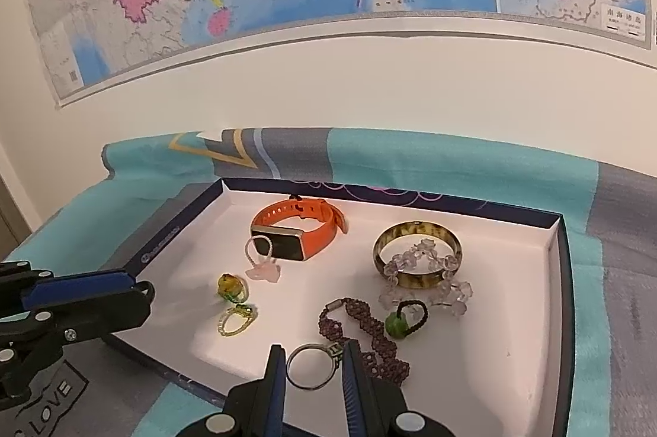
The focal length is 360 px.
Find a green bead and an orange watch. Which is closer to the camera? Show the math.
Green bead: pixel (396, 325), depth ≈ 19.6 cm
Orange watch: pixel (291, 242), depth ≈ 25.6 cm
Comparison: 19.6 < 25.6
Closer: green bead
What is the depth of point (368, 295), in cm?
22.9
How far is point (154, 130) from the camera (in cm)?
48.1
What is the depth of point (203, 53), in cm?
35.5
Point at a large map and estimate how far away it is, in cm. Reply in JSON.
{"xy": [109, 10], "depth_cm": 35.9}
